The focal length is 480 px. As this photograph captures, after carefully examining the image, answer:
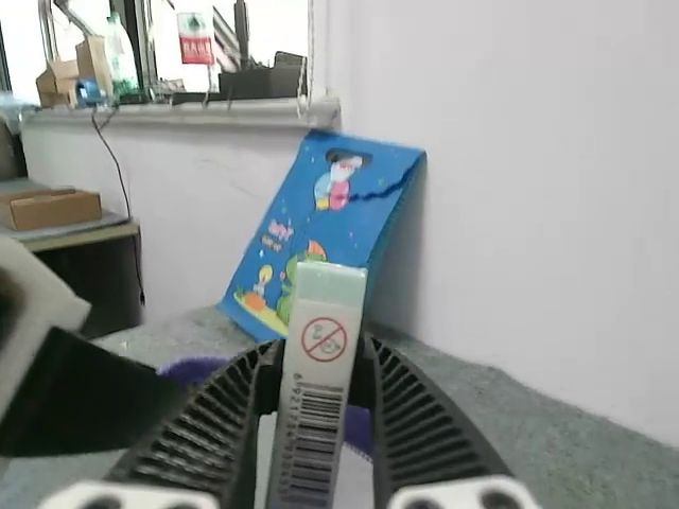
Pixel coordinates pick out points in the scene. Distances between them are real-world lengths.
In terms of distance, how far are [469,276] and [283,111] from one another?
0.31 meters

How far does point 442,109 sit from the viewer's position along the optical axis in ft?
1.59

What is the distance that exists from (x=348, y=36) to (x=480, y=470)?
1.817 ft

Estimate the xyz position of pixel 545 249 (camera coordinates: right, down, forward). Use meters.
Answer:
(0.181, -0.005, 0.442)

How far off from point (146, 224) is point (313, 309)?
1033 millimetres

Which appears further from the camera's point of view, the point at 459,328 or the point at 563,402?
the point at 459,328

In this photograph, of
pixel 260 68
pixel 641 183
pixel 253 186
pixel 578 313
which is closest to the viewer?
pixel 641 183

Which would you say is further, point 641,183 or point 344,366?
point 641,183

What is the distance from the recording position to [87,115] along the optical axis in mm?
1119

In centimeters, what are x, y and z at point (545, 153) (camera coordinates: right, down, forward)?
(17.3, -9.0, 42.4)

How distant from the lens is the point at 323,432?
0.12 metres

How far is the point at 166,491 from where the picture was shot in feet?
0.24

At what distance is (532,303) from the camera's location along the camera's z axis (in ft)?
1.52

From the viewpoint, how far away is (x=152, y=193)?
3.266ft

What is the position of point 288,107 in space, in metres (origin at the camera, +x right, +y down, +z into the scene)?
(-0.076, -0.182, 0.591)

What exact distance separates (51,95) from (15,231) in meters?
0.51

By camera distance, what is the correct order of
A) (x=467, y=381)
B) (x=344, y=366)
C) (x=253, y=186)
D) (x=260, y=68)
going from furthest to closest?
(x=253, y=186)
(x=260, y=68)
(x=467, y=381)
(x=344, y=366)

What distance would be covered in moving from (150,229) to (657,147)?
3.111ft

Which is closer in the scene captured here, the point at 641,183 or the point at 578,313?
the point at 641,183

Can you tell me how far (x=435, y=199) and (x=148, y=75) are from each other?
98.1 centimetres

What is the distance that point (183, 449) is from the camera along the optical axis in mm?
83

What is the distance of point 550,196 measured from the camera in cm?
42.9

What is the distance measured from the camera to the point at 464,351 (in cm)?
53.1
